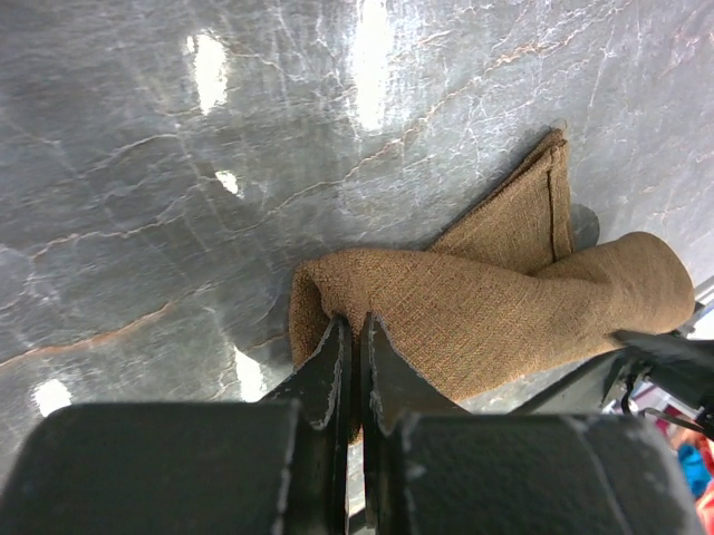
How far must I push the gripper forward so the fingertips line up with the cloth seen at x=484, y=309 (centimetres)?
The cloth seen at x=484, y=309 is 1.7cm ahead.

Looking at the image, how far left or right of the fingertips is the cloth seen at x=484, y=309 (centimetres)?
Best guess: 4.9cm to the right.

